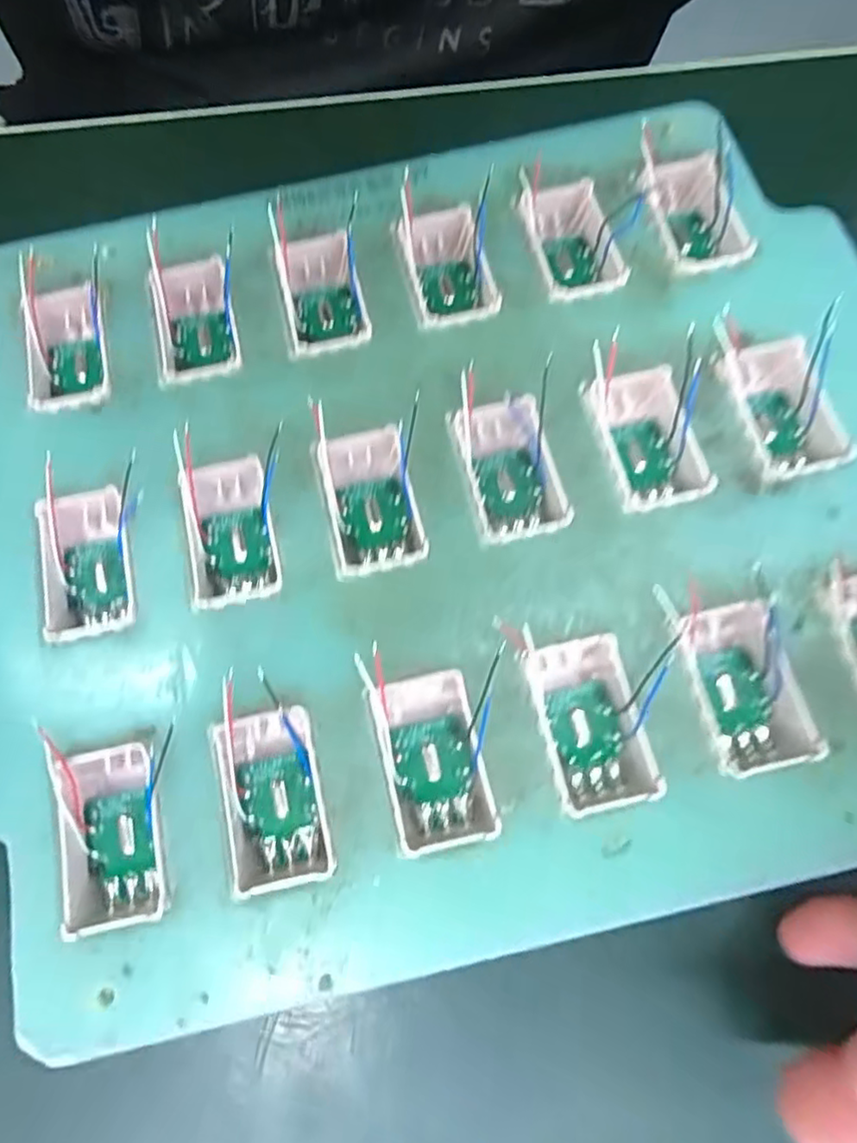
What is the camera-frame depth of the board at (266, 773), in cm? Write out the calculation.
Edge pixels: (229, 674), (260, 895)
Real size across the view ≈ 4.5 cm
Size in the image = √((260 - 229)² + (895 - 674)²) = 223 px
Focal length ≈ 620 px
Depth = focal length · real size / size in the image = 620 · 4.5 / 223 = 12.5 cm
